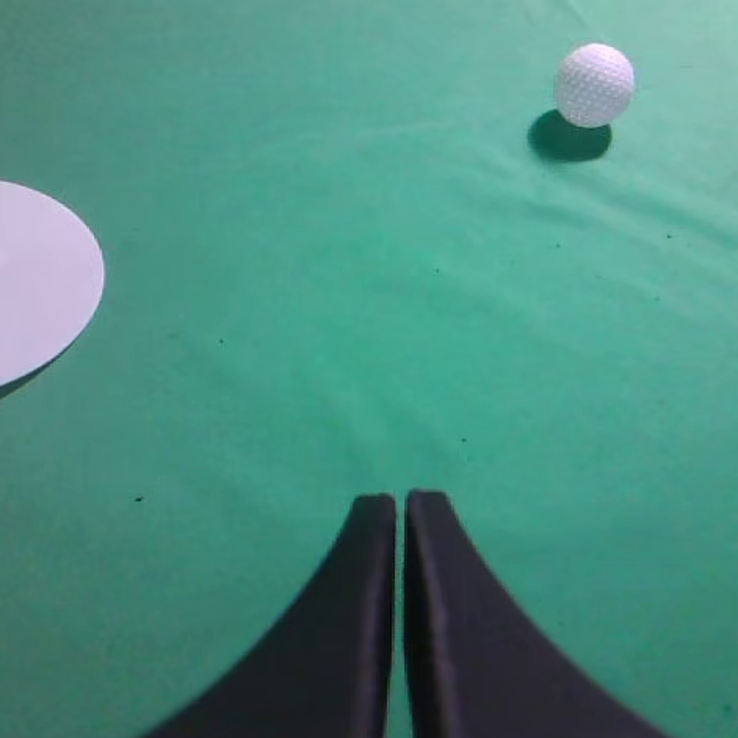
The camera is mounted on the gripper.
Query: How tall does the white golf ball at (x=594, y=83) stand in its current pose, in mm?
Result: 38 millimetres
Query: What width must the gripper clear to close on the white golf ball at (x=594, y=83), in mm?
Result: 36 millimetres
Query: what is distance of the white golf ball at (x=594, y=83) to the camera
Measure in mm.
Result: 377 millimetres
